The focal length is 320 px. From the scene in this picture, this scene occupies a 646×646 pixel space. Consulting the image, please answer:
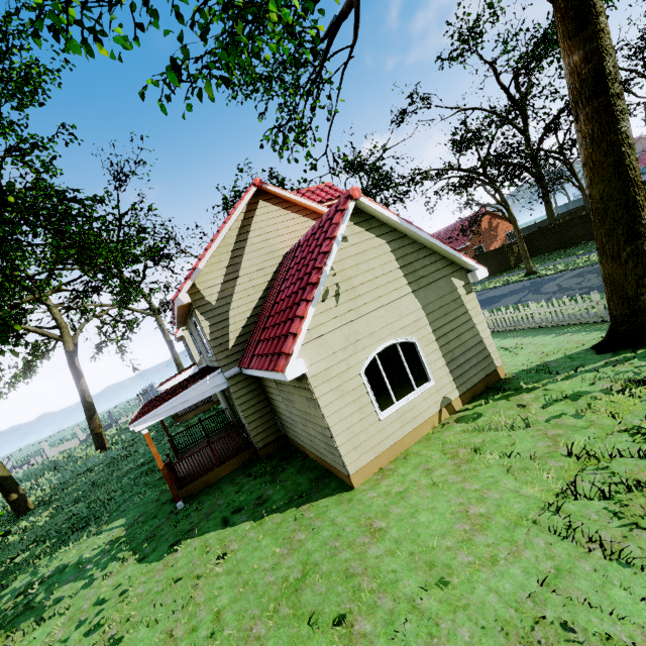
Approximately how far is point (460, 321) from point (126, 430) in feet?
108

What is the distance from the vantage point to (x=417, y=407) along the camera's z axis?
8.53m

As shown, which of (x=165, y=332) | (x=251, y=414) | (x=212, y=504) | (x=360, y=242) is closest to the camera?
(x=360, y=242)

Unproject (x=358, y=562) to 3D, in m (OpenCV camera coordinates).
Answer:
(0.61, 4.11, 5.53)

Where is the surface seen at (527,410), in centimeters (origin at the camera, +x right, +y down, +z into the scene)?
(489, 209, 773)

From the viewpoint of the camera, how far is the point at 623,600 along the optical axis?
360 centimetres

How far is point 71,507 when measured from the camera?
15.1m

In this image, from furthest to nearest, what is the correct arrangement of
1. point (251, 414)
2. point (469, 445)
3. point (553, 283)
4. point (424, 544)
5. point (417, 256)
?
point (553, 283)
point (251, 414)
point (417, 256)
point (469, 445)
point (424, 544)

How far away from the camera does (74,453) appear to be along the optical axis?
30.2 meters

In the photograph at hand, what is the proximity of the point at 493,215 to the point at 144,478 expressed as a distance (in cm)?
4630

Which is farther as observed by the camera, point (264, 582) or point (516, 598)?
point (264, 582)

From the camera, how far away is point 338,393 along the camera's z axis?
25.1ft

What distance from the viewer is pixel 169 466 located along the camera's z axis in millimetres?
10914

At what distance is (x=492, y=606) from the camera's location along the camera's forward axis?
406cm

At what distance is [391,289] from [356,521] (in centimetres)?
545

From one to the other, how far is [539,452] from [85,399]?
1189 inches

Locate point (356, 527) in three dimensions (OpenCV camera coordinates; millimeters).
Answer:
(665, 4017, 6348)

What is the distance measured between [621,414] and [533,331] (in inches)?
279

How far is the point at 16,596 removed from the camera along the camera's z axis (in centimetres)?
938

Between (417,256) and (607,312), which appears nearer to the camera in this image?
(417,256)

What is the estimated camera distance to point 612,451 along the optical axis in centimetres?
547

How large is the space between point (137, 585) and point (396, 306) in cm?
912

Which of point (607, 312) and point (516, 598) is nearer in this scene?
point (516, 598)
